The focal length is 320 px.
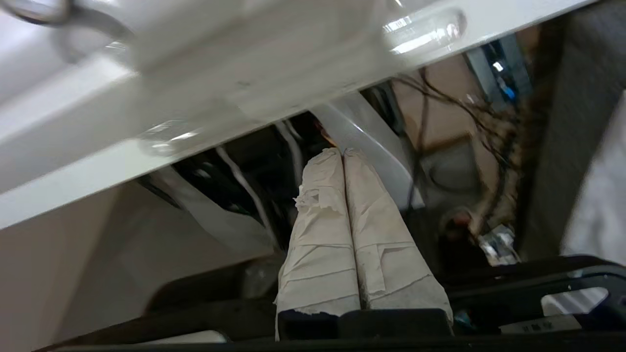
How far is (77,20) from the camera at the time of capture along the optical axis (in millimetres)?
279

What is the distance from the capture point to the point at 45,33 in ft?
0.94

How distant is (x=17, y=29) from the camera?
0.28 meters
